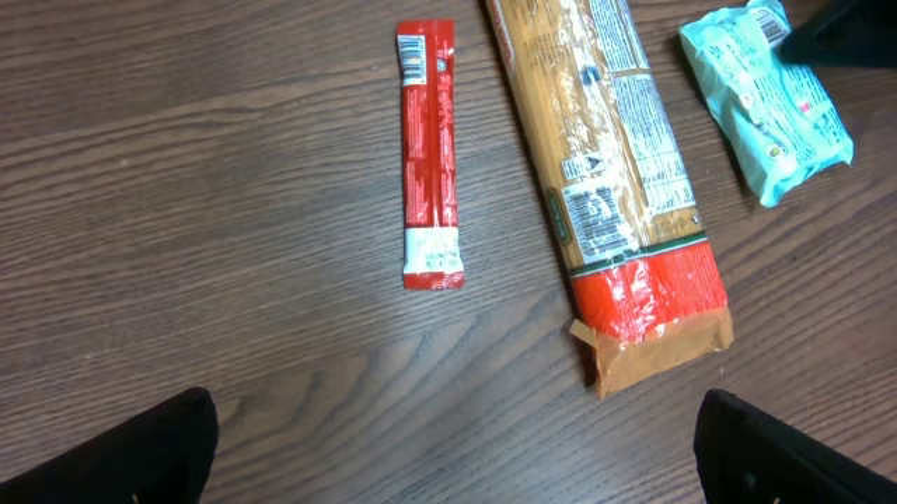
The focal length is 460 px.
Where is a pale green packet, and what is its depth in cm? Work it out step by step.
Position in the image: (774, 112)
Endpoints: (717, 121), (811, 72)
Size in the image = √((811 - 717)² + (121 - 72)²) = 106 px
True size ≈ 6.6 cm
Depth = focal length · true size / size in the image = 460 · 6.6 / 106 = 28.6 cm
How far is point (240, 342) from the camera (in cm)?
23.7
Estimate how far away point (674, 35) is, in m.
0.300
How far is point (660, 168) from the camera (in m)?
0.249
